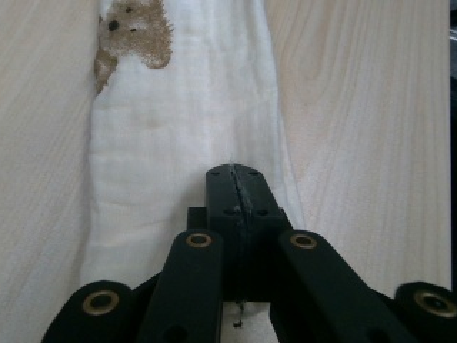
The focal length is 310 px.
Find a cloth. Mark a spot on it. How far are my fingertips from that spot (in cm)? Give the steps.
Where the fingertips would meet: pixel (230, 192), depth ≈ 11.4 cm
Cloth: pixel (186, 117), depth ≈ 12.9 cm
Forward = object depth - fingertip depth = 12.9 - 11.4 = 1.5 cm
Right of the fingertips ≈ -1.7 cm
Down from the fingertips ≈ -3.0 cm
Total distance = sqrt(forward^2 + right^2 + down^2) = sqrt(1.5^2 + (-1.7)^2 + (-3.0)^2) = 3.8 cm
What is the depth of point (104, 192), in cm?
11.5
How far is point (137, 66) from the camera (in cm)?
13.3
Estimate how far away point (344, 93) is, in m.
0.146
